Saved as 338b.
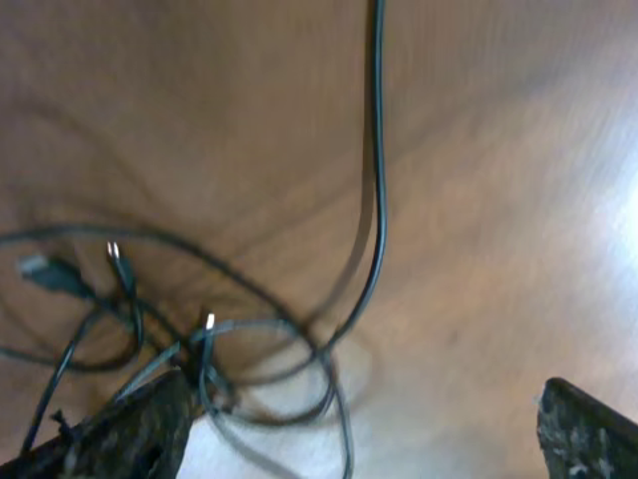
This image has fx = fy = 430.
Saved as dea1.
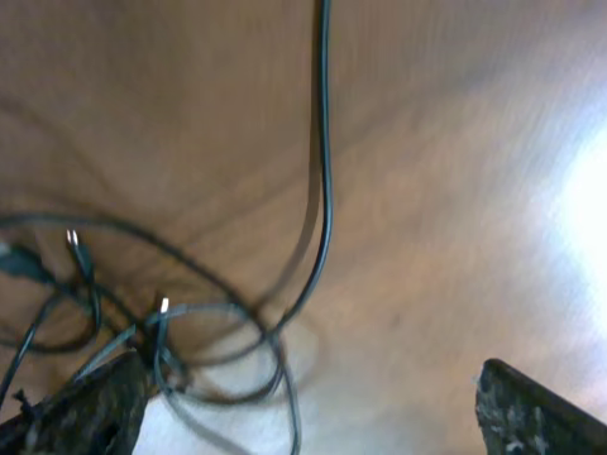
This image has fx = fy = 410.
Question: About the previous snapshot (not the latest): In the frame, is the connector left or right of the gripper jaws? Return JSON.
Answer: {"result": "left"}

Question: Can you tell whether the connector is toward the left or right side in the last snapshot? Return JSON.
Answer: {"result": "left"}

